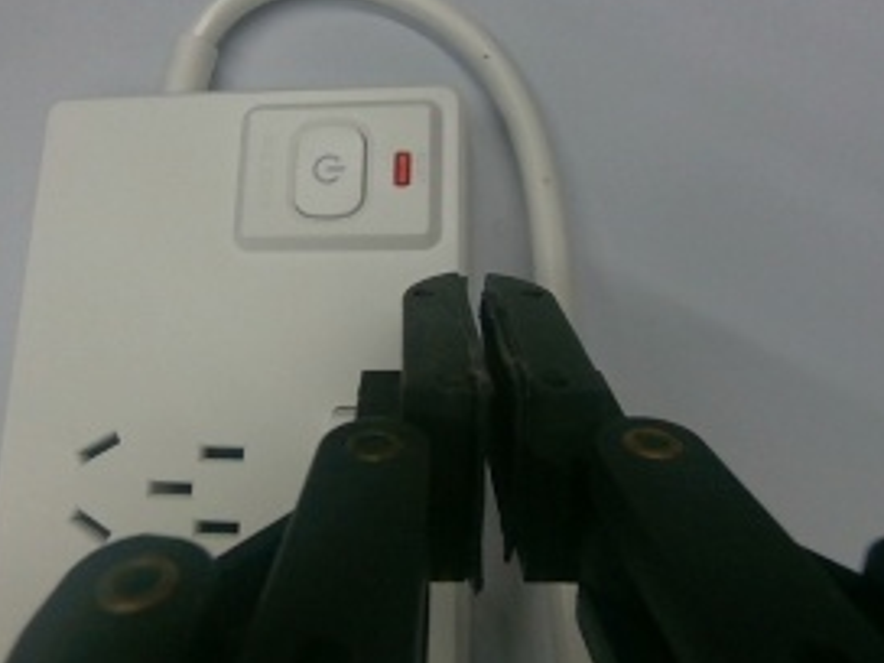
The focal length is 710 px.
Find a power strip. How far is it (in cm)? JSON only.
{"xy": [248, 216], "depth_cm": 13.3}
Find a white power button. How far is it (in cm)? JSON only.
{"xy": [329, 151], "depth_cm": 13.4}
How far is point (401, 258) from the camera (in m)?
0.128
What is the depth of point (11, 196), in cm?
16.8
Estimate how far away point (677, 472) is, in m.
0.066
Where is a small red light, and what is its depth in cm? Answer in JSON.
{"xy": [401, 154], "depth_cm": 13.3}
